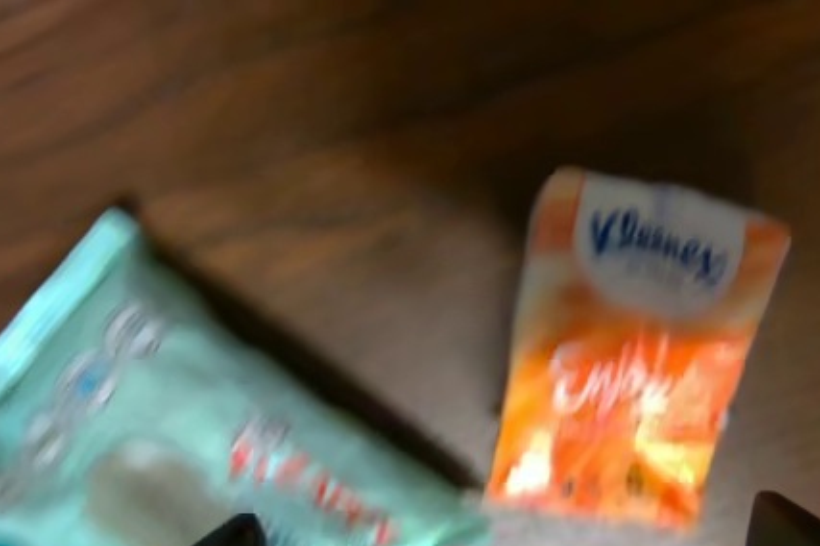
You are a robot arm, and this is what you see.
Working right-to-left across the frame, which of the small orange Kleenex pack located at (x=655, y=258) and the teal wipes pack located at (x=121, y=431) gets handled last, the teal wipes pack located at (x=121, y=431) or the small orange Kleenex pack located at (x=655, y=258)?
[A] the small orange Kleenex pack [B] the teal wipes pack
B
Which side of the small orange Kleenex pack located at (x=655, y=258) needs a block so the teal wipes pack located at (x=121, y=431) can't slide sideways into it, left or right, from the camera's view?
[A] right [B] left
B
